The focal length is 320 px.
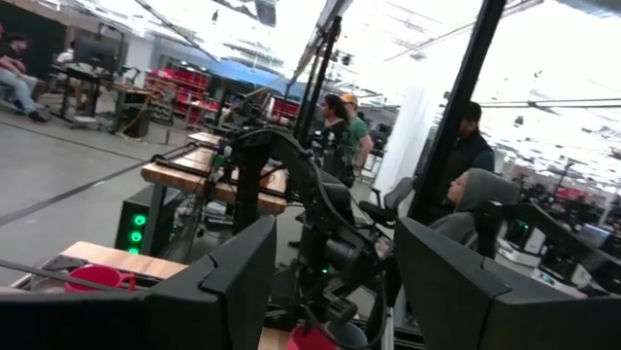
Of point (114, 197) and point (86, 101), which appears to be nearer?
point (114, 197)

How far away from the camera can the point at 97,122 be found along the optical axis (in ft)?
15.799

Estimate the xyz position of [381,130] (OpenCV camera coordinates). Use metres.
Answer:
(1.142, -0.772, 5.184)

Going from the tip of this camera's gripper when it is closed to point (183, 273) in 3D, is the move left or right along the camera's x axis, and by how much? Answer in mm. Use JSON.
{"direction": "left", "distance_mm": 37}

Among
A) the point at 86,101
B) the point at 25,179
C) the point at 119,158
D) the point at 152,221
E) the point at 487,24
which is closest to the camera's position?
the point at 487,24

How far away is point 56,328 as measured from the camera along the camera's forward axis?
35mm

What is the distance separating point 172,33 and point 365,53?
3.031m

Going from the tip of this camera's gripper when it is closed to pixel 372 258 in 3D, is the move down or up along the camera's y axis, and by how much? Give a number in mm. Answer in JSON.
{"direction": "down", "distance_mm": 114}

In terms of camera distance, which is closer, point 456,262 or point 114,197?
point 456,262

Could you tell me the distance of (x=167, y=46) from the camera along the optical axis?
16.019 ft

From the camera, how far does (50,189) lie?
2.734m

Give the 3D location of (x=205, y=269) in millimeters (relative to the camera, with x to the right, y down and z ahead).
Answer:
(-23, 20, 67)

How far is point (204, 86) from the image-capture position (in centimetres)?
504.3

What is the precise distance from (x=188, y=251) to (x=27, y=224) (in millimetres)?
1105

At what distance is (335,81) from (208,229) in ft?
11.105

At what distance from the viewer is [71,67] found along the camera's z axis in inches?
175.57

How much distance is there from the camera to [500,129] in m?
4.695

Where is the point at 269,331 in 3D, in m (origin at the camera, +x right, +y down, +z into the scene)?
(-0.096, 0.341, 0.696)

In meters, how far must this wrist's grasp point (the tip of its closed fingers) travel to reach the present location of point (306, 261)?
0.506

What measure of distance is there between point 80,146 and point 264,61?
2832 millimetres

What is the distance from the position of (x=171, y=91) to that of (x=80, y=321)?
18.542 ft

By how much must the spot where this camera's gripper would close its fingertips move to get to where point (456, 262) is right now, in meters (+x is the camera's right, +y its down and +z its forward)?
(0.023, 0.000, -0.037)

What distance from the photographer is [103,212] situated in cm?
262.7

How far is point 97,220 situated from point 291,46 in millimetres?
3675

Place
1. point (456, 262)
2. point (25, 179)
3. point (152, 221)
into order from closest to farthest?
point (456, 262), point (152, 221), point (25, 179)

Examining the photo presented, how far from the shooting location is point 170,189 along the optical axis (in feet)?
6.459

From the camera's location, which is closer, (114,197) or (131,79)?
(114,197)
